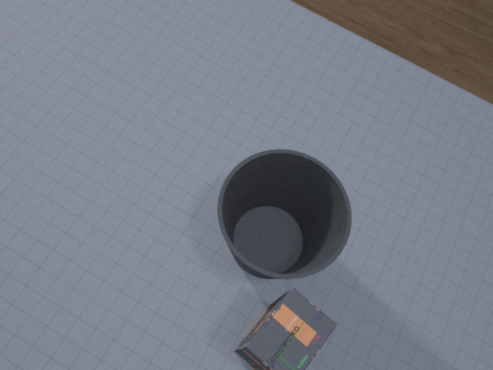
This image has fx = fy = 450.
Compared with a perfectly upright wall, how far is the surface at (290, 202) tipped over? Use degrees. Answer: approximately 10°
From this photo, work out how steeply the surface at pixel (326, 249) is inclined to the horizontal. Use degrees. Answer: approximately 80°
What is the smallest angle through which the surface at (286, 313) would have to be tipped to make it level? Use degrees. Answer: approximately 0°
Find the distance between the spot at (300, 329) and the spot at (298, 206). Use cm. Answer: approximately 12 cm
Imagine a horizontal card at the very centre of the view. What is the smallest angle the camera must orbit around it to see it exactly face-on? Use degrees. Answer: approximately 22°
